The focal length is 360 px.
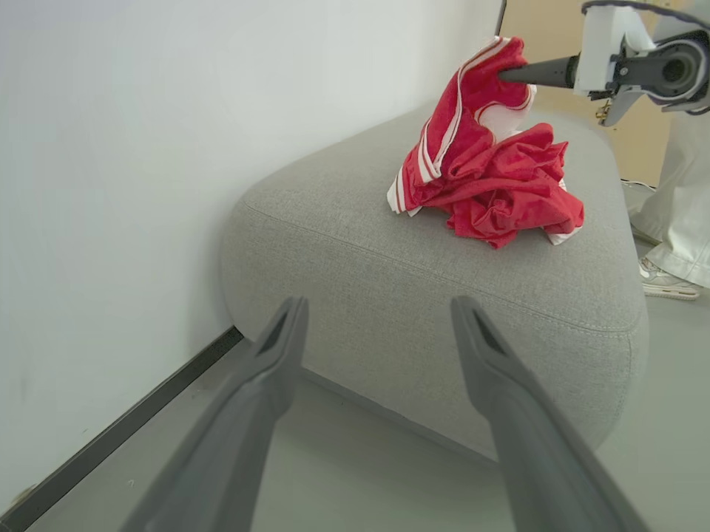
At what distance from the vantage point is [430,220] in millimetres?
423

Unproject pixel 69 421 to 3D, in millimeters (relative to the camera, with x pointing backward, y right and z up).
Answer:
(-470, -357, -195)

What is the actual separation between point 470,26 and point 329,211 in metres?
1.126

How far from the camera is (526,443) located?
0.060 meters

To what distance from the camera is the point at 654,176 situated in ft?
5.070

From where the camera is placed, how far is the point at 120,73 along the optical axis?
366 millimetres

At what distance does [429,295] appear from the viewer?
0.386 metres

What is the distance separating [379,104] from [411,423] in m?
0.688

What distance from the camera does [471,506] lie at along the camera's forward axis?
0.499m

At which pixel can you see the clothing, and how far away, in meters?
(498, 184), 0.338 meters

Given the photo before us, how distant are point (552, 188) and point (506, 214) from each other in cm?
5.2

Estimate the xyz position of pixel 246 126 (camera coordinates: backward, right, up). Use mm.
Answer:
(-531, -156, 203)

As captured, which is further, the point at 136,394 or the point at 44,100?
the point at 136,394

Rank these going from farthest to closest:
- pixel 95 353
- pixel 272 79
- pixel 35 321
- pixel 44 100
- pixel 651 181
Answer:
1. pixel 651 181
2. pixel 272 79
3. pixel 95 353
4. pixel 35 321
5. pixel 44 100

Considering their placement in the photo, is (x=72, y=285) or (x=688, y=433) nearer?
(x=72, y=285)

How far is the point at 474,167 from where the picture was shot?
1.142 ft

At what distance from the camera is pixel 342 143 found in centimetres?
64.8

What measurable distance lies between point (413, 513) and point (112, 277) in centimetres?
49.8
